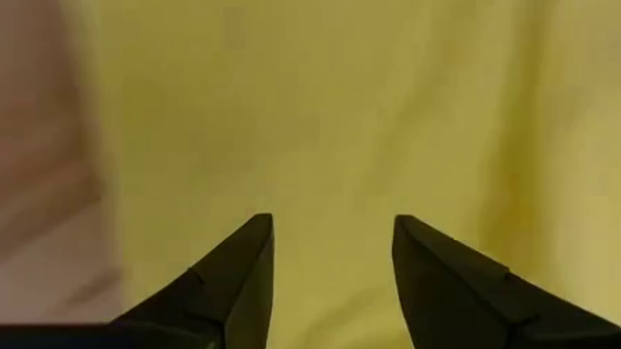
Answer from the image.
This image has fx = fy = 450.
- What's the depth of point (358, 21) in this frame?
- Looks like 14.9 centimetres.
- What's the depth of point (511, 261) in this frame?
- Looks like 18.6 centimetres.
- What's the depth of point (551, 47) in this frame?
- Looks like 17.9 centimetres.
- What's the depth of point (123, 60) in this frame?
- Looks like 12.5 centimetres.
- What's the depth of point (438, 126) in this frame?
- Looks like 16.5 centimetres.
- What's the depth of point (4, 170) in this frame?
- Looks like 11.9 centimetres.
